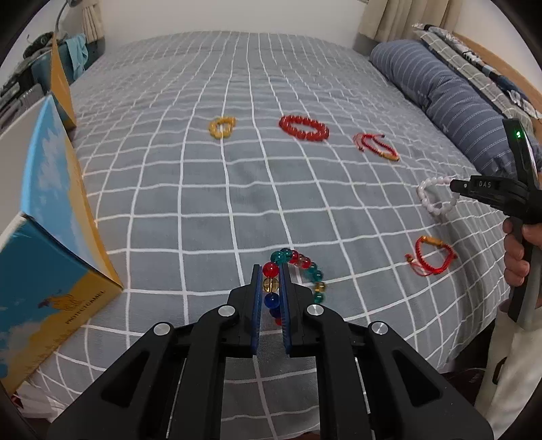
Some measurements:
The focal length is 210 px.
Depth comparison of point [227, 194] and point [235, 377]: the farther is point [227, 194].
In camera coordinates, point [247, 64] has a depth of 50.4cm.
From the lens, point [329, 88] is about 46.2cm away.
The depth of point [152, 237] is 16.2cm.
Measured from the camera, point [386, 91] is 60.6cm away.
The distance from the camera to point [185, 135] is 24.2cm.
